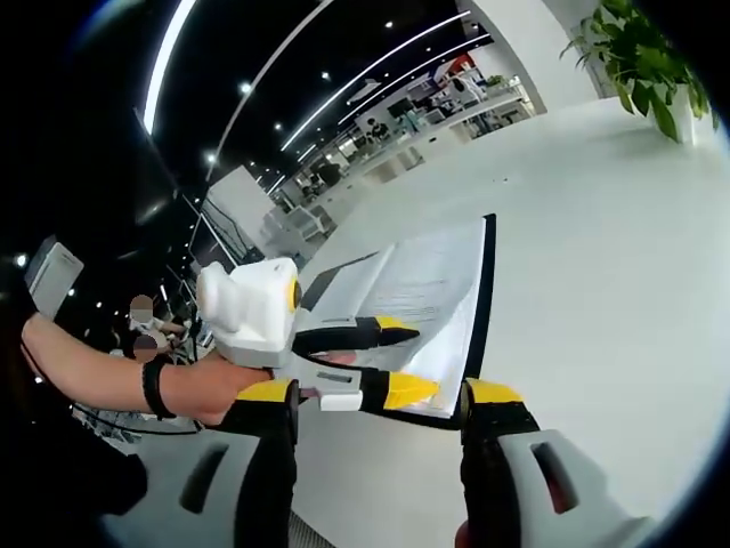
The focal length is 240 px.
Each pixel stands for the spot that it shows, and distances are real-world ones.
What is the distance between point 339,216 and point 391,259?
274.5 centimetres

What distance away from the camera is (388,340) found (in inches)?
9.62

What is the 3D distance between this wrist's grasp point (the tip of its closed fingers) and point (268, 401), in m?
0.066

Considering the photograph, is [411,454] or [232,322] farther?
[411,454]

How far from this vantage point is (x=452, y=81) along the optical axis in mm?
3078

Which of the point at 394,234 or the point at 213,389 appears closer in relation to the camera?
the point at 213,389

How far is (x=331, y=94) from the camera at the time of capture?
3.906 meters

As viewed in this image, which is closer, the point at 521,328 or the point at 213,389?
the point at 213,389

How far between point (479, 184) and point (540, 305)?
37.3 centimetres

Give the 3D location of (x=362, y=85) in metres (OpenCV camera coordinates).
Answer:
(-0.274, -4.480, 4.223)

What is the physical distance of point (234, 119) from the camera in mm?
2551

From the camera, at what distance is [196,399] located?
0.148 m

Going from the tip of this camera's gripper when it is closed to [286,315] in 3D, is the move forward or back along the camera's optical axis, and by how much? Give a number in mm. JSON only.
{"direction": "forward", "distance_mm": 32}

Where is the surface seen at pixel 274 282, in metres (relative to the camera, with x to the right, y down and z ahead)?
(-0.066, 0.002, 0.151)

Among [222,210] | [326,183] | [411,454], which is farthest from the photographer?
[326,183]

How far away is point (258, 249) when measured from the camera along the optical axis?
13.568ft

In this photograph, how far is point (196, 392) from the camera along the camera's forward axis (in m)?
0.149

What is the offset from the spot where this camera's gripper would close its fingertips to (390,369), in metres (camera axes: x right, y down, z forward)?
(0.013, 0.030, 0.109)

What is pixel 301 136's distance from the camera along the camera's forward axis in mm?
4500

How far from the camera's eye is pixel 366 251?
0.579 m

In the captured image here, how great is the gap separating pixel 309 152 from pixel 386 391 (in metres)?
5.554

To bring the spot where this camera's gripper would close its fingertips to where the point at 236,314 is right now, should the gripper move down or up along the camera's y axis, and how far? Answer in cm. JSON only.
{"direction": "up", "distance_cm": 3.9}

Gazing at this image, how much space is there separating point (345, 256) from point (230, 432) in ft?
1.991

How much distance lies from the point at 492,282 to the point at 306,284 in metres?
0.547

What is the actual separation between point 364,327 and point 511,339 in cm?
14.2

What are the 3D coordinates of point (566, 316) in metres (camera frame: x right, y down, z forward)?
(0.168, 0.033, 0.160)

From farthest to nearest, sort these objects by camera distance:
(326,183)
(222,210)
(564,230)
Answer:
(326,183)
(222,210)
(564,230)
